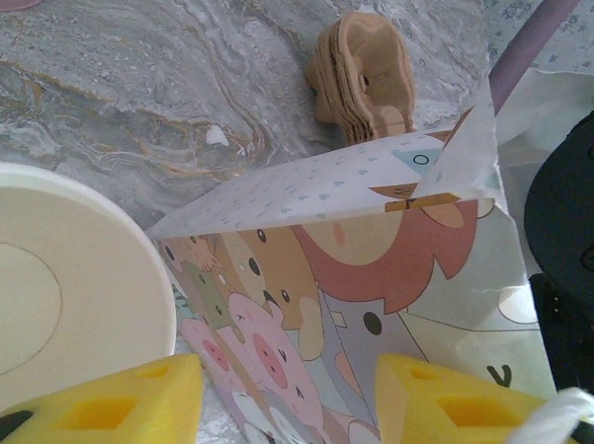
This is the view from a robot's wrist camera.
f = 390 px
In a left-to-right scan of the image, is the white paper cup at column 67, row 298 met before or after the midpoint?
before
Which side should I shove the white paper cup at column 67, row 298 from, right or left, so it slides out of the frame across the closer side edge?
right
